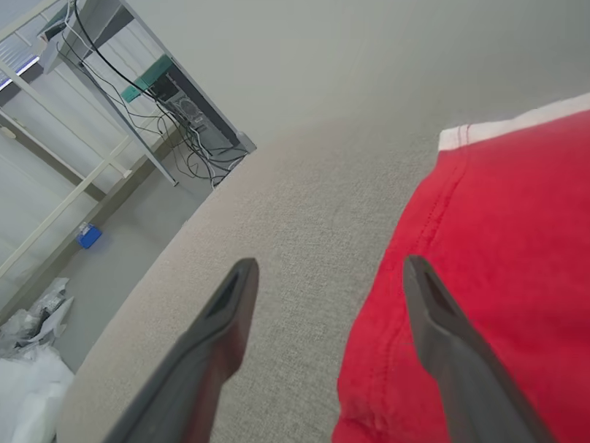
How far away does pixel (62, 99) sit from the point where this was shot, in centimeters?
225.7 cm
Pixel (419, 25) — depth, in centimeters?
57.6 cm
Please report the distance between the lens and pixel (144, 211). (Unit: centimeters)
201.3 cm
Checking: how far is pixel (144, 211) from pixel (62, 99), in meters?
0.907 m
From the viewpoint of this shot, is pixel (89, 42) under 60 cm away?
no
